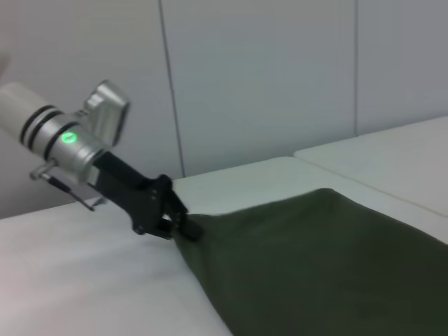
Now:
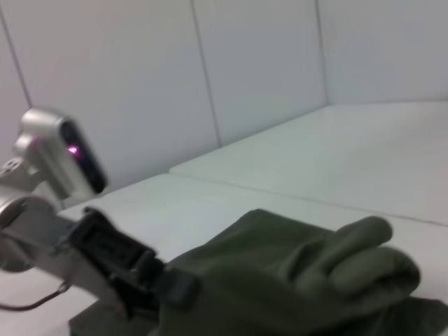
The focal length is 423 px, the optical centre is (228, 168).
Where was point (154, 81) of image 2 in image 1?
[296, 53]
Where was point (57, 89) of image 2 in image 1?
[196, 53]
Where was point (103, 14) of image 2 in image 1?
out of view
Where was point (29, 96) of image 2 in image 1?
[168, 56]
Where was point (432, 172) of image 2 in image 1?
out of view
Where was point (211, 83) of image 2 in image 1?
[358, 62]
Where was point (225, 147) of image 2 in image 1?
[361, 136]
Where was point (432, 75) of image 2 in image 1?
out of view
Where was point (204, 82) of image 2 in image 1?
[351, 60]
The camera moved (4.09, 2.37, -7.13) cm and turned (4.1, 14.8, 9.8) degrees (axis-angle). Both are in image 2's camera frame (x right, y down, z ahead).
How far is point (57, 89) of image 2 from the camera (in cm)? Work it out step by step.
Same point in image 1: (196, 53)
Lens distortion: small
Without the rotation = (196, 53) rotated by (-4.1, -14.8, -9.8) degrees = (65, 96)
Parallax in x = 65 − 57 = 8 px, too small to triangulate
Depth ≈ 83.2 cm
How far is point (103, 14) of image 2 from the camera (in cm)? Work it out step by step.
Same point in image 1: out of view, so can't triangulate
Depth ≈ 86.1 cm
